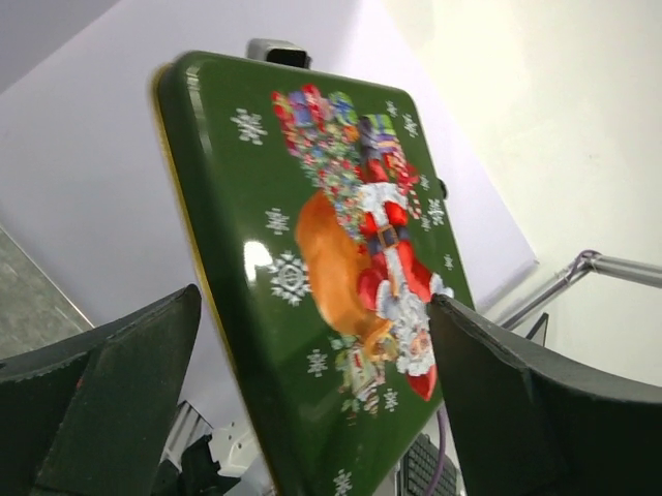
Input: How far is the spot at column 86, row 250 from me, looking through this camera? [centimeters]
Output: The depth is 83.4 cm.
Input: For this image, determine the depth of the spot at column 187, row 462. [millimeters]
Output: 599 mm, roughly.
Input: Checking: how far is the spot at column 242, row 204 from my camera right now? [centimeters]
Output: The depth is 13.3 cm.
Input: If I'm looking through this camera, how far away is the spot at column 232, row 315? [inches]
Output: Maybe 5.2 in.
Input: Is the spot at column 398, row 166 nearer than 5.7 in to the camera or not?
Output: no
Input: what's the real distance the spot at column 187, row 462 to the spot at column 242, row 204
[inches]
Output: Close to 23.7 in.
